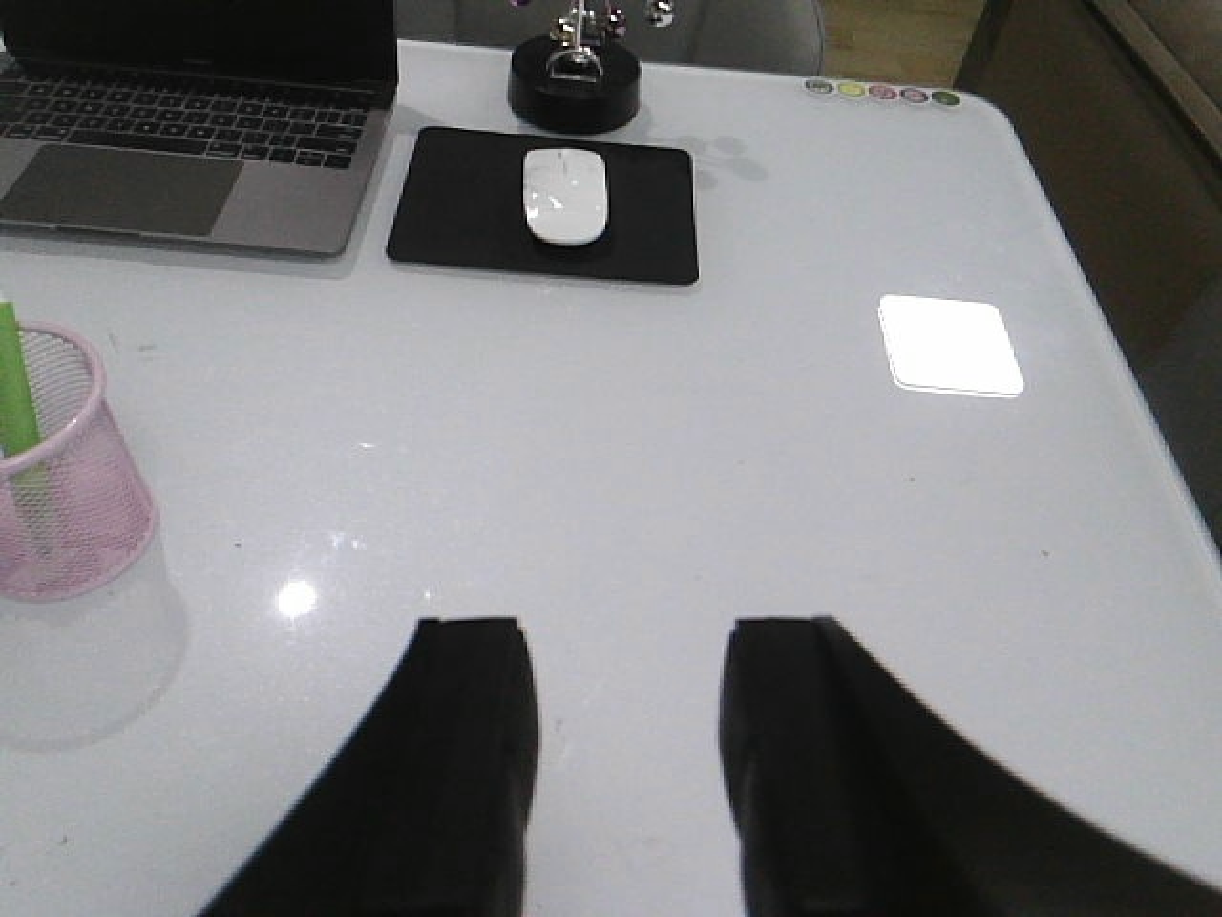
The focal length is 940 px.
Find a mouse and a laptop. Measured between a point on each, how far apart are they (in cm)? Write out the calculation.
Mouse: pixel (562, 176), depth ~ 65.7 cm
Laptop: pixel (218, 123), depth ~ 68.6 cm
Difference in the image plane ~ 25.4 cm
Depth difference = 68.6 - 65.7 = 2.9 cm
Straight-line distance = sqrt(difference in the image plane**2 + depth difference**2) = sqrt(25.4**2 + 2.9**2) = 25.6 cm
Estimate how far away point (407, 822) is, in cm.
7.7
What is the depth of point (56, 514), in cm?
40.3
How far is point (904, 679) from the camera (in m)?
0.452
